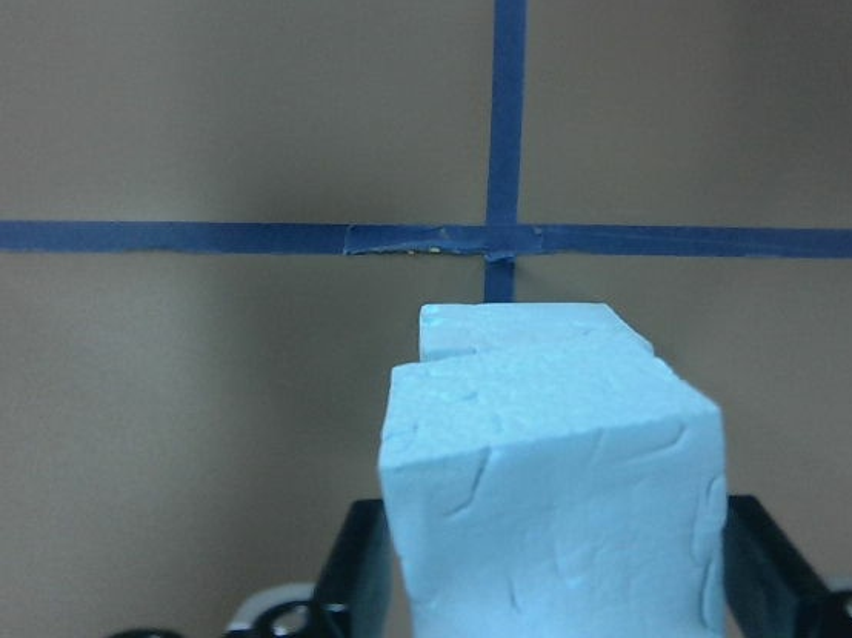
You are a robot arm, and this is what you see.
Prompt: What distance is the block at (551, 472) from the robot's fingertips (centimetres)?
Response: 3.7

